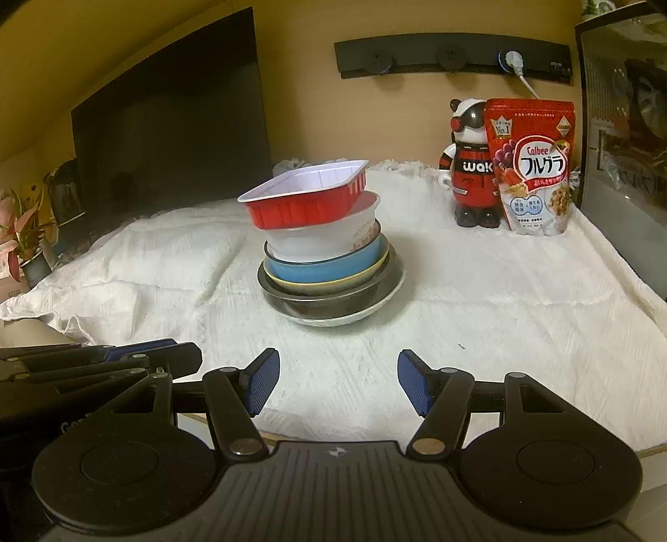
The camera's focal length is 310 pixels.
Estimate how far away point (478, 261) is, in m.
0.442
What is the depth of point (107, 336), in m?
0.401
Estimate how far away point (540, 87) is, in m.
0.441
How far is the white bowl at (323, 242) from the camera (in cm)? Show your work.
Physical size ≈ 12.0 cm
Opposite edges: (272, 255), (374, 214)
Apparent size = √((374 - 272)² + (255 - 214)²) = 110 px
Distance = focal length × physical size / apparent size = 310 × 12.0 / 110 = 33.8 cm
